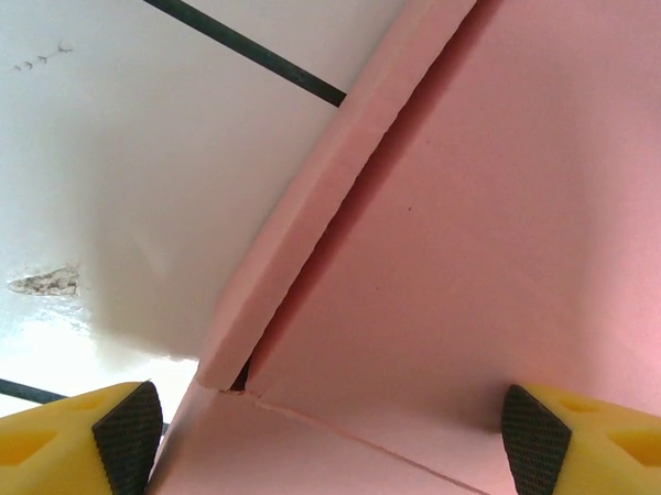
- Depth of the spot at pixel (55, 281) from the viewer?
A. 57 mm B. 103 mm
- B.
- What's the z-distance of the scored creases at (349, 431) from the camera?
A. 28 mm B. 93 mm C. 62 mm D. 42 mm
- B.
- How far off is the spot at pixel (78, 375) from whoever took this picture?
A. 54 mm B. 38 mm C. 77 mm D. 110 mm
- D.
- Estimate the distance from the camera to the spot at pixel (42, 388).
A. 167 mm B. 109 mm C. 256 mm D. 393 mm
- B.
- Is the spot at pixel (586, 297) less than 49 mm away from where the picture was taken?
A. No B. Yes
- A.
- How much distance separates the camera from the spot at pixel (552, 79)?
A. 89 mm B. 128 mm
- A.
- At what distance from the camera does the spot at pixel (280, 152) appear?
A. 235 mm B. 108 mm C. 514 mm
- B.
